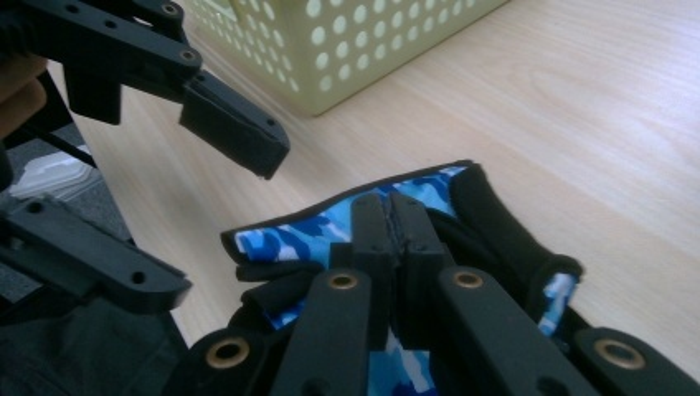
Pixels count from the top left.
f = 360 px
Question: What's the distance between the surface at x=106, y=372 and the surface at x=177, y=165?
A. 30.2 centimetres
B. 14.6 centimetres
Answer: B

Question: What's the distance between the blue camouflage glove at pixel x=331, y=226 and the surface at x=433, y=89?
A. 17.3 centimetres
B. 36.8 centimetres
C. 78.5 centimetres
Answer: A

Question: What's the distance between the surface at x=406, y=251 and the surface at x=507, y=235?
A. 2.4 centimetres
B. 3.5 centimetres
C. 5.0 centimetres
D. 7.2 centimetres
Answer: C

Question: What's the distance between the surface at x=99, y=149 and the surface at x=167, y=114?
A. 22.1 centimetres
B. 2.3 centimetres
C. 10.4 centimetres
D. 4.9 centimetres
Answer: D

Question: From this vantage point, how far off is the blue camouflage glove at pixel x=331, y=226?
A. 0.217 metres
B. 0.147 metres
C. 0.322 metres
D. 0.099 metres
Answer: D

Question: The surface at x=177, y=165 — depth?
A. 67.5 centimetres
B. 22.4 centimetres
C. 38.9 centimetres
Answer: B

